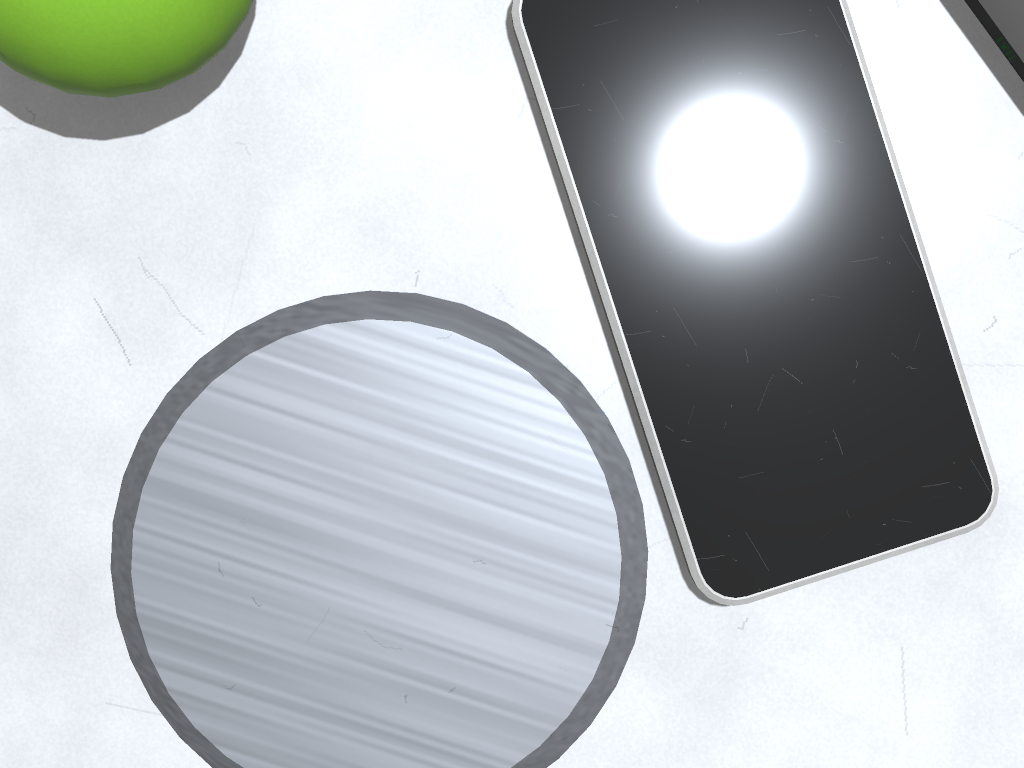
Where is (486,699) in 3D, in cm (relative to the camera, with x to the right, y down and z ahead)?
(-0.3, 4.3, 17.5)

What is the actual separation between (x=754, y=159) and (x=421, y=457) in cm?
13.2

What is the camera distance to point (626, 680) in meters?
0.286

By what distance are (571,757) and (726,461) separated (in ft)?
0.243

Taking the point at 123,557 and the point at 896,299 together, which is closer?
the point at 123,557

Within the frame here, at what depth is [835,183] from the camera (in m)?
0.275

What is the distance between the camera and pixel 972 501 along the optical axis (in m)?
0.277

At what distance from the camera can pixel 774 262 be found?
275 mm

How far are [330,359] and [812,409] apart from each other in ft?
0.443

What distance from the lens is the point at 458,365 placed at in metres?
0.174

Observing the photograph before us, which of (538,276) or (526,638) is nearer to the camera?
(526,638)

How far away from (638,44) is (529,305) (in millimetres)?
60

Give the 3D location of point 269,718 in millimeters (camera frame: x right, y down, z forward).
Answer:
(-33, 45, 175)

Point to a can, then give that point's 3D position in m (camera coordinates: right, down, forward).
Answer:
[379,543], at (-0.018, 0.021, 0.175)

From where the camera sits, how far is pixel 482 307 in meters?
0.284

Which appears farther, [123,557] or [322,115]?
[322,115]

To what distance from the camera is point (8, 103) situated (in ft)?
0.928

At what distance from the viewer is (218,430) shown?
17.4 cm
